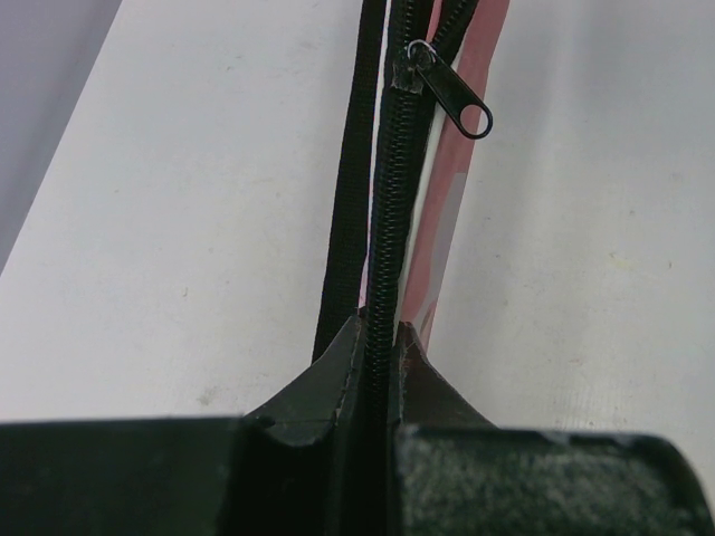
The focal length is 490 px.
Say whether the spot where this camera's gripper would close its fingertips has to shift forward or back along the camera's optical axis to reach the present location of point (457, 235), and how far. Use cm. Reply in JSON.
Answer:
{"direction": "forward", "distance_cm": 30.1}

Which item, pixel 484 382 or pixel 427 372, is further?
pixel 484 382

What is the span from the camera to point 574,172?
0.445m

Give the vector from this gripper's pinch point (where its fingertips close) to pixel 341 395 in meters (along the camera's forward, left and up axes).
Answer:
(-0.061, 0.011, -0.004)

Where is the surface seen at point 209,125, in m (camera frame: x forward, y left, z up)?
(0.537, 0.158, 0.153)

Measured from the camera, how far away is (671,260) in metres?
0.406

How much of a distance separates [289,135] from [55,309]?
0.964ft

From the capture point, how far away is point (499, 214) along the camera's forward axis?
448mm

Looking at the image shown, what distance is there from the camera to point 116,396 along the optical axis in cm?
46.8

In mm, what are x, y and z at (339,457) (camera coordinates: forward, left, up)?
(67, 2, -26)

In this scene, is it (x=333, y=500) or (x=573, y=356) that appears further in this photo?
(x=573, y=356)

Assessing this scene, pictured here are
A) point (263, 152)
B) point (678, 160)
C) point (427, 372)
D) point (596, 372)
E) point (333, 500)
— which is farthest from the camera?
point (263, 152)

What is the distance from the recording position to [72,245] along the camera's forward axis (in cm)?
52.6

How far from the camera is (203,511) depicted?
33 millimetres

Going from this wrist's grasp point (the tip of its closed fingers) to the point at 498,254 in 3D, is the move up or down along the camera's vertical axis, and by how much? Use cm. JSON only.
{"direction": "up", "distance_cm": 3.2}

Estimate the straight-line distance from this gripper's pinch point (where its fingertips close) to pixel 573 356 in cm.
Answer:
31.4

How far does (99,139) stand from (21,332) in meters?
0.219

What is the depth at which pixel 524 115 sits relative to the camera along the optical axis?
471 mm

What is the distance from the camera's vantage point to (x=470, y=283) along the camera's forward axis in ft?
1.428

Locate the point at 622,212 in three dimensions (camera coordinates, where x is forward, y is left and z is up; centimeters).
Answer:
(42.6, -24.5, 5.1)

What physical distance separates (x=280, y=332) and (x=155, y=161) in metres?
0.240

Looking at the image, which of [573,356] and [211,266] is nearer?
[573,356]

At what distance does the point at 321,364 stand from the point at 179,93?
1.757ft

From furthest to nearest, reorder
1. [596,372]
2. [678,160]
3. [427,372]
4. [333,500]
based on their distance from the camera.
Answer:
[678,160] → [596,372] → [427,372] → [333,500]

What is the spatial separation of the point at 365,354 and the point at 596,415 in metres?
0.351

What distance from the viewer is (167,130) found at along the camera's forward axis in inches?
21.48

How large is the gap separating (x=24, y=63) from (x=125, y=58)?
98 millimetres
